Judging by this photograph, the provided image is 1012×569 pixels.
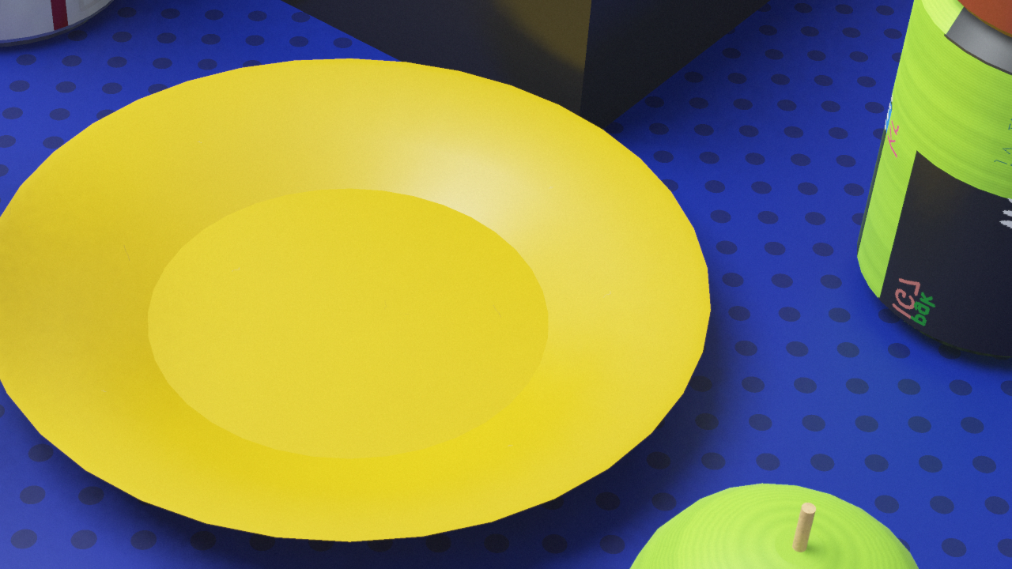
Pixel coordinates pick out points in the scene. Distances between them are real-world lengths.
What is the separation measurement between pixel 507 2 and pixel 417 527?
16.9 cm

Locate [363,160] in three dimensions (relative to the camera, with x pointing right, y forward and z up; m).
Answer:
(-0.036, 0.491, 0.032)

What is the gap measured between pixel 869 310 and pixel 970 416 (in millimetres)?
40

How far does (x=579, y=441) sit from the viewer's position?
1.345 feet

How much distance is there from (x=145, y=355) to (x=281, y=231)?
54 millimetres

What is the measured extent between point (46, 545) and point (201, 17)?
0.650 ft

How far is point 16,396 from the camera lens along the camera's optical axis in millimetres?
405

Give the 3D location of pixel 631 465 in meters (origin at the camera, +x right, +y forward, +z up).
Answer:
(0.028, 0.427, -0.040)

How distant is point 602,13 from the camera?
0.489 metres

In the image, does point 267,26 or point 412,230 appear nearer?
point 412,230

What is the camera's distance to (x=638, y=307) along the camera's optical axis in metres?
0.446

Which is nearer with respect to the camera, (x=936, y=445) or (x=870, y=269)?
(x=936, y=445)

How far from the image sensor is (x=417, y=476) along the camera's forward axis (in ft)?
1.334

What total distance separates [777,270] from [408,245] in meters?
0.092

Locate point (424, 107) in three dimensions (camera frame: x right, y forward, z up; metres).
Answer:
(-0.021, 0.498, 0.046)

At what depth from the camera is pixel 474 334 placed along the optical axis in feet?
1.476

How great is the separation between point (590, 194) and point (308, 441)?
102mm

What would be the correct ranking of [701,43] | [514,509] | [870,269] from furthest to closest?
1. [701,43]
2. [870,269]
3. [514,509]

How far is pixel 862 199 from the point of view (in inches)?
19.82

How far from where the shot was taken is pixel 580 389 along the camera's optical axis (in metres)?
0.429

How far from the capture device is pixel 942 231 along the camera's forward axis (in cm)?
43.8

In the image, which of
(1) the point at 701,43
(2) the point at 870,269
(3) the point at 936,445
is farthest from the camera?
(1) the point at 701,43
